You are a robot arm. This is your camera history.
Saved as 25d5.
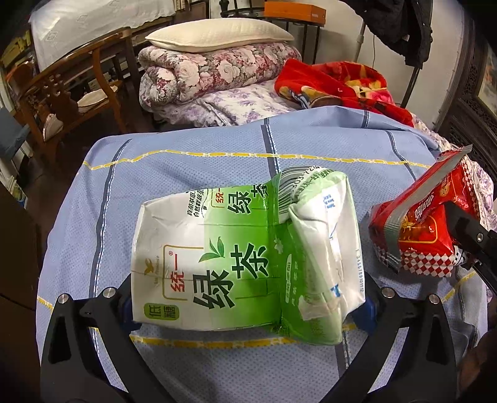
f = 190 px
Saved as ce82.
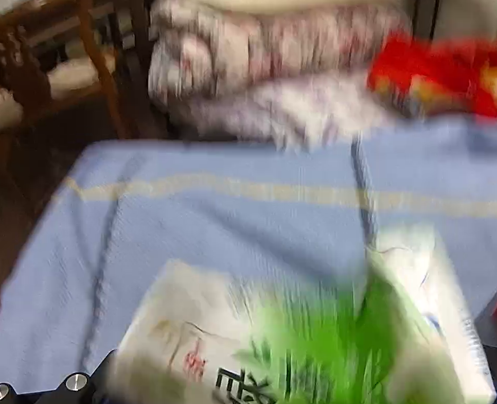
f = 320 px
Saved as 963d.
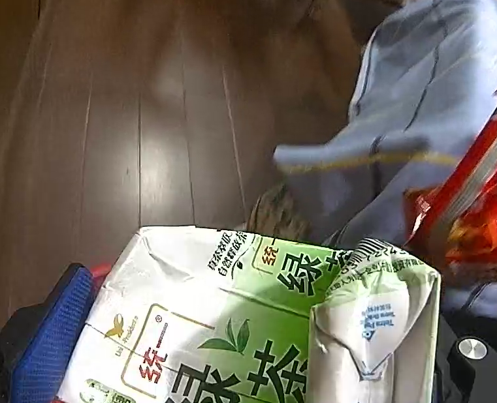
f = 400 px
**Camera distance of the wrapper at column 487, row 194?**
That's 0.140 m.

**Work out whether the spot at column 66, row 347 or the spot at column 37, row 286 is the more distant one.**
My answer is the spot at column 37, row 286.

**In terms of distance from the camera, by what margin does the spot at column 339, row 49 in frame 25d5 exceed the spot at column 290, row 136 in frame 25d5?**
By about 0.694 m.

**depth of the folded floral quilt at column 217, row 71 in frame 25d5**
Somewhere near 0.578 m.

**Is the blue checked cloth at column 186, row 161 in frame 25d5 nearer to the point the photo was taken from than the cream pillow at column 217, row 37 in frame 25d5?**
Yep.

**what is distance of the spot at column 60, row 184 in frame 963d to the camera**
Around 0.627 m.

